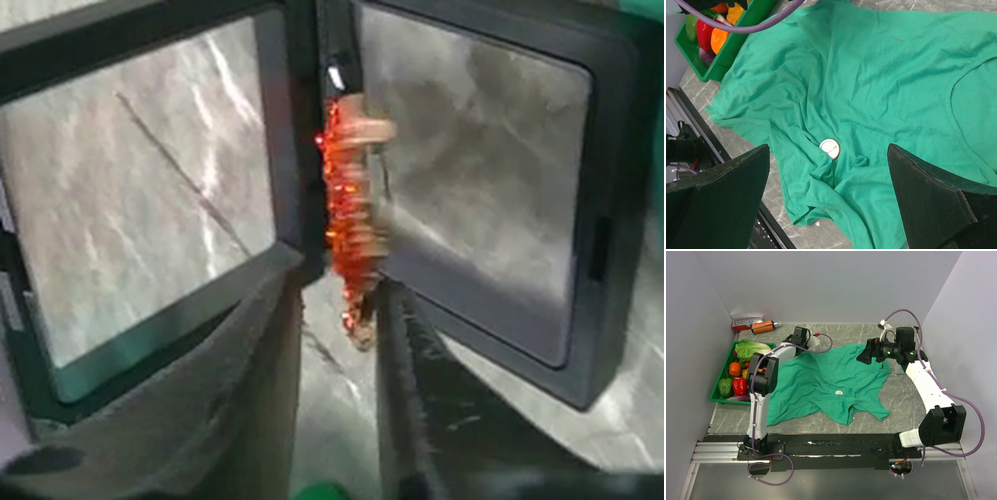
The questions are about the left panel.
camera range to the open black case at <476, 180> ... 0.167 metres
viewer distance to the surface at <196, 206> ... 0.247 metres
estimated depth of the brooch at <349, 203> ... 0.149 metres
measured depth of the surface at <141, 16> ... 0.136 metres
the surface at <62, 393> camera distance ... 0.154 metres
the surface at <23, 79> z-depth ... 0.125 metres
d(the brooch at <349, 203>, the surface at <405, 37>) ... 0.035 metres
